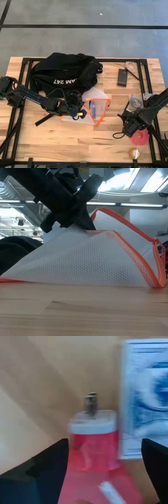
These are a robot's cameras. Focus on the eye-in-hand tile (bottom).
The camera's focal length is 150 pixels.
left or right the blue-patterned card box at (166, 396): Right
